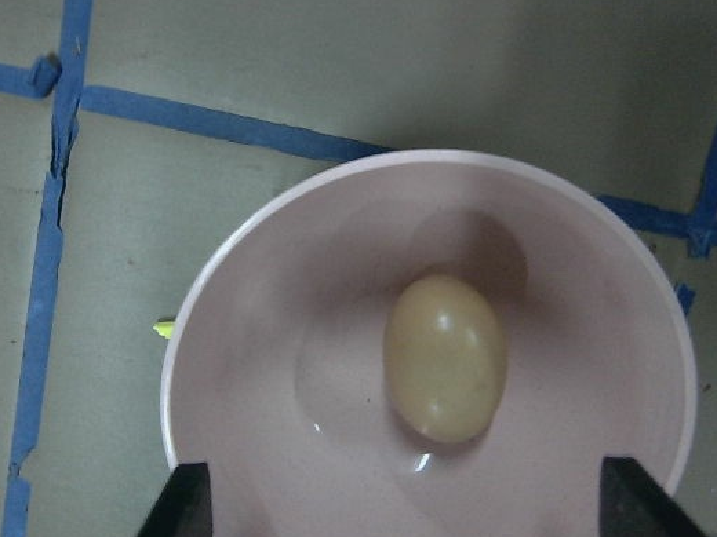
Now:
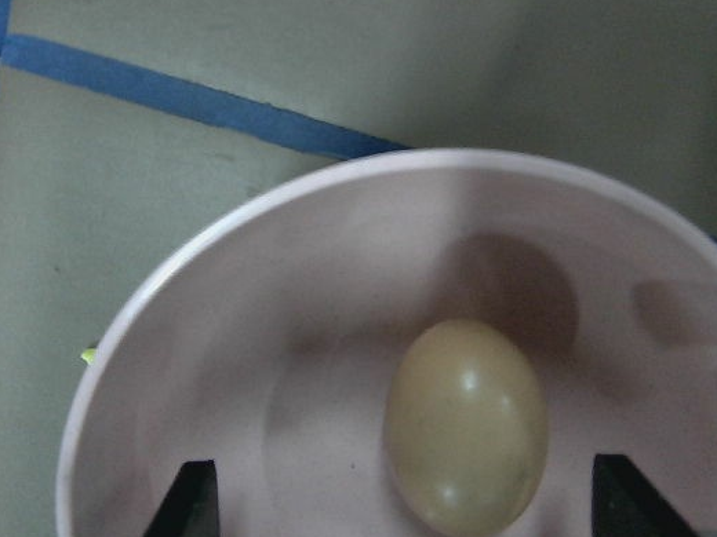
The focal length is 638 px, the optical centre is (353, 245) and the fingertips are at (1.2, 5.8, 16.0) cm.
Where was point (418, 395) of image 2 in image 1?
[407, 338]
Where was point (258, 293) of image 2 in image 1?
[286, 266]
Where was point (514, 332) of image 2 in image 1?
[481, 285]
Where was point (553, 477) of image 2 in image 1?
[514, 391]
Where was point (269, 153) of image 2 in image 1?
[287, 161]
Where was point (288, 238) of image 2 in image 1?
[305, 225]
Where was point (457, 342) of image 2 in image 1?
[434, 294]
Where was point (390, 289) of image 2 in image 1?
[385, 257]
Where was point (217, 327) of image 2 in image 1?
[257, 296]
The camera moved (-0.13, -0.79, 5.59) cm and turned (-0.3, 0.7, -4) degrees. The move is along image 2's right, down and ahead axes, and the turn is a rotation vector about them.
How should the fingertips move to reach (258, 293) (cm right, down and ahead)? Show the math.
In image 1: (286, 266)
Lens distortion: small
Corrected for the turn = (286, 266) rotated by (0.3, -0.7, 4) degrees = (277, 258)
Parallax in y = 258 - 293 = -35 px
Pixels from centre = 258 - 245 = 13 px
Depth = (focal length * move down - pixels from centre * move ahead) / parallax = (638 * (-0.79) - 13 * 5.59) / (-35) = (-504.02 - 72.67) / (-35) = -576.69 / (-35) = 16.5 cm
Right of the camera = (x - centre x) * depth / focal length = (258 - 353) * 16.5 / 638 = -2.5 cm
Down from the camera = (y - centre y) * depth / focal length = (293 - 245) * 16.5 / 638 = 1.2 cm
Offset = (right, down, depth) - fingertips = (-2.5, 1.2, 16.5) - (1.2, 5.8, 16.0) = (-3.7, -4.6, 0.5) cm
Between the fingers? no
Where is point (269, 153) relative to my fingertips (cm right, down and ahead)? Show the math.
In image 1: (287, 161)
Lens distortion: small
Corrected for the turn = (287, 161) rotated by (0.3, -0.7, 4) degrees = (285, 153)
Parallax in x = 285 - 269 = 16 px
Pixels from centre = 285 - 353 = -68 px
Depth = (focal length * move right - pixels from centre * move ahead) / parallax = (638 * (-0.13) - (-68) * 5.59) / 16 = (-82.94 - (-380.12)) / 16 = 297.18 / 16 = 18.6 cm
Right of the camera = (x - centre x) * depth / focal length = (269 - 353) * 18.6 / 638 = -2.4 cm
Down from the camera = (y - centre y) * depth / focal length = (153 - 245) * 18.6 / 638 = -2.7 cm
Offset = (right, down, depth) - fingertips = (-2.4, -2.7, 18.6) - (1.2, 5.8, 16.0) = (-3.6, -8.5, 2.6) cm
Between the fingers? no
